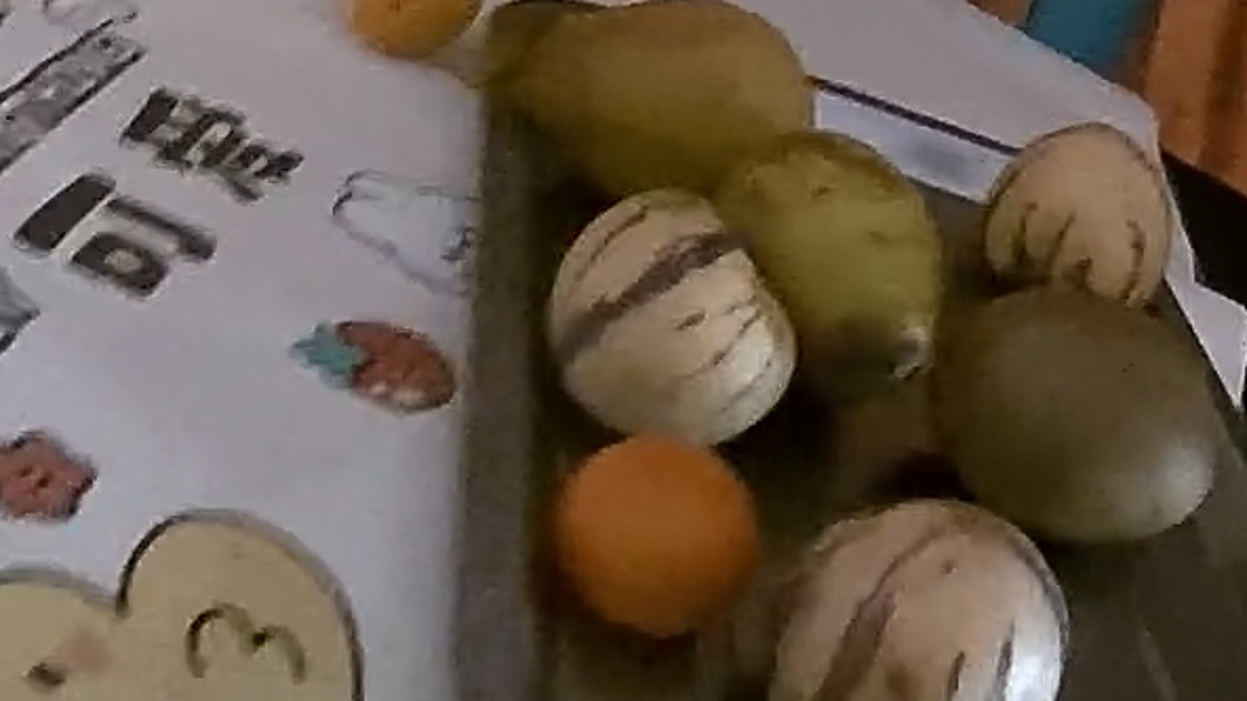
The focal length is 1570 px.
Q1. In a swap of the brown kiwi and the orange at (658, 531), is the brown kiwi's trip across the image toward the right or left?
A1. left

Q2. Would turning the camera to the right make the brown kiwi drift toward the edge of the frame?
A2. no

